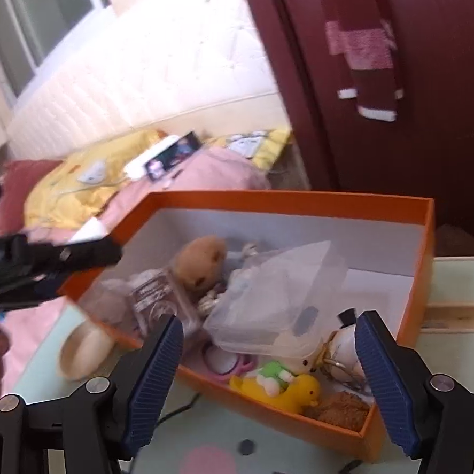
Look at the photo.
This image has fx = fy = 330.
### Which way does the small plush toy located at (199,261) slide in the picture if it's pulled toward the yellow duck toy located at (302,391), right or left?
Right

### If someone pokes the left side of the yellow duck toy located at (302,391) from the camera's perspective, does it slide farther or closer with respect to the small plush toy located at (199,261)?
Farther

